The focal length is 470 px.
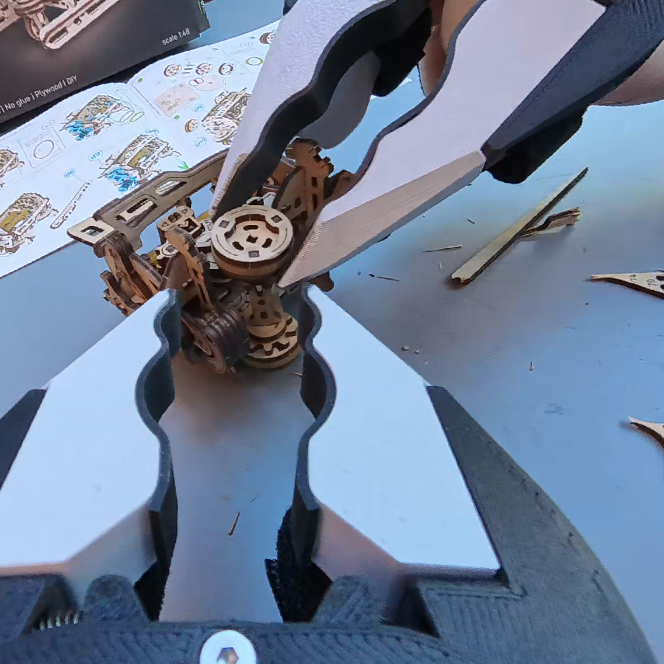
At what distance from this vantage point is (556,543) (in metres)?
0.07

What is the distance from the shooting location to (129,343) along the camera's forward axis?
0.10m

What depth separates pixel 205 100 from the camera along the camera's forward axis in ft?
1.01

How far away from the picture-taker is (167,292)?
0.12 metres

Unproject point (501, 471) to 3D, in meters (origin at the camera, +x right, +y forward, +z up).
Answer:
(0.026, 0.083, -0.022)

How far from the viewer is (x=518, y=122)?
128 mm

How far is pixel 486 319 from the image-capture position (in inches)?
8.58

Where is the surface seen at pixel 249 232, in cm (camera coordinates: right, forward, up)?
(-2.8, 14.7, 3.2)

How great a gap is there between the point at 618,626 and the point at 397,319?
0.521 ft

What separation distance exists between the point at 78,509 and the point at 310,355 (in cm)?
5.5

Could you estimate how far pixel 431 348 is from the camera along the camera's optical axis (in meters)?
0.21

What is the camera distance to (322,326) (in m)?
0.11

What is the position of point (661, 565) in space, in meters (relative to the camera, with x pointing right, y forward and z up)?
(0.097, 0.166, -0.071)

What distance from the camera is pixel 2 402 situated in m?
0.19
